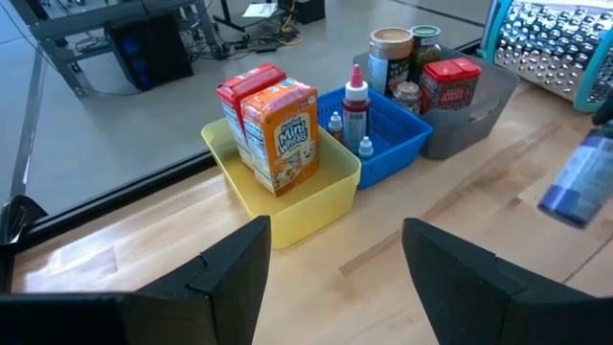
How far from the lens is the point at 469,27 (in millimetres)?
2690

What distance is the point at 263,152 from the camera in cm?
33.3

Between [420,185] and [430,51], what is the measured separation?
0.667ft

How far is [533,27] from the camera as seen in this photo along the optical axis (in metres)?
0.47

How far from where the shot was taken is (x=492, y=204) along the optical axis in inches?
13.84

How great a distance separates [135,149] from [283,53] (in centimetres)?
145.3

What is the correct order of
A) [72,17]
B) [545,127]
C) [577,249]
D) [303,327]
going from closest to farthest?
[303,327] < [577,249] < [545,127] < [72,17]

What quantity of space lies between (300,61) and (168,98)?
41.88 inches

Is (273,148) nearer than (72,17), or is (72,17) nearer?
(273,148)

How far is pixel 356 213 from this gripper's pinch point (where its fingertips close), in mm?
256

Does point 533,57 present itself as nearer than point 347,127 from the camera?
No

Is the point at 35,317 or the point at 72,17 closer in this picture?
the point at 35,317

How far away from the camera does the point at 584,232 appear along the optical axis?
0.32 metres

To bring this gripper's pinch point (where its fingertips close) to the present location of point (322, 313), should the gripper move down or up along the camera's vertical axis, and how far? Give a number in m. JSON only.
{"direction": "down", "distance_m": 0.107}

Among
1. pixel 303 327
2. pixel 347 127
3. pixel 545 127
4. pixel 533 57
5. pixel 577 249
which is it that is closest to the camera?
pixel 303 327

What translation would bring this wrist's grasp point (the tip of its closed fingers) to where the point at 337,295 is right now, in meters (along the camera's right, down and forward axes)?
(0.017, 0.095, 0.183)

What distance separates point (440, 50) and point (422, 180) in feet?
0.68

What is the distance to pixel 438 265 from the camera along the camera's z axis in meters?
0.08

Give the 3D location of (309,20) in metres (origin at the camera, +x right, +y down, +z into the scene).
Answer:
(0.006, -1.551, 3.102)

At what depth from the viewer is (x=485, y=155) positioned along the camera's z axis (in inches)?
16.08

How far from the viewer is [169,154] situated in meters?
1.83

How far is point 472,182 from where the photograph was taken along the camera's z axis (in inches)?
14.87

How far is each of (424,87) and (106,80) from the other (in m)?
2.95

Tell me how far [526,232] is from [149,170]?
5.958 ft

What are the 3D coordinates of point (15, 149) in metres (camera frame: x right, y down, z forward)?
(-1.935, -0.172, 2.025)

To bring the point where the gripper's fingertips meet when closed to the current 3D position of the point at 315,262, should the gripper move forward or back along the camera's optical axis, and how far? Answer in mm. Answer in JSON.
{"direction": "forward", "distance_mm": 210}

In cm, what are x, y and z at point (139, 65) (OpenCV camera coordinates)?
(-126.7, -81.6, 229.5)
